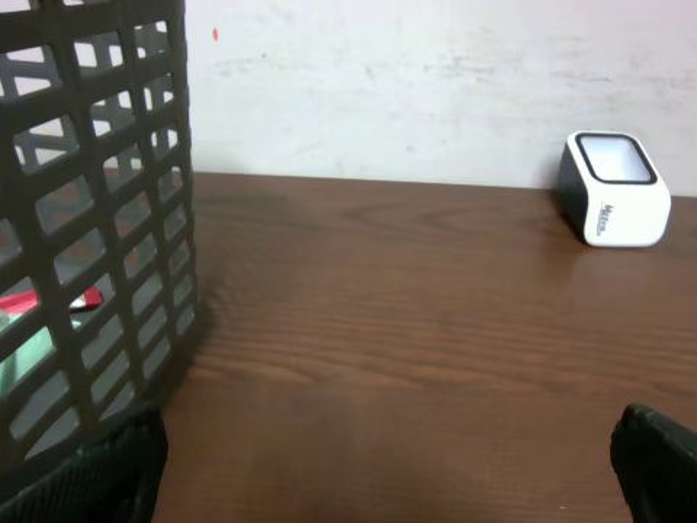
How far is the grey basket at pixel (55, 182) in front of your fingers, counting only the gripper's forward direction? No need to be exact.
0.09 meters.
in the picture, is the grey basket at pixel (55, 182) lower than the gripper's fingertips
No.
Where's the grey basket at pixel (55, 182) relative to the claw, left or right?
Left.
